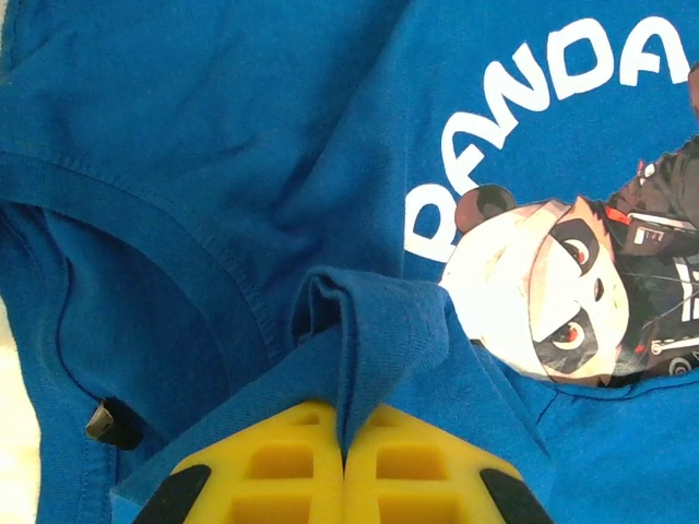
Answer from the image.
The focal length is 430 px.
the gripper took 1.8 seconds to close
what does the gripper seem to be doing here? folding or moving a shirt
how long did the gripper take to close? it took 1.8 seconds to close.
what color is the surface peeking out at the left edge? pale cream or off-white
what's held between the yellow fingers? a pinched fold of blue fabric
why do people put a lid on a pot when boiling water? it traps the heat so the water boils faster.
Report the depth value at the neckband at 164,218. Its depth is about 0.147 metres.
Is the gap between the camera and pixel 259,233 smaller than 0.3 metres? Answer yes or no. yes
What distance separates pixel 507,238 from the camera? Its depth is about 0.164 metres.
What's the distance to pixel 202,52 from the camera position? About 0.155 metres from the camera.
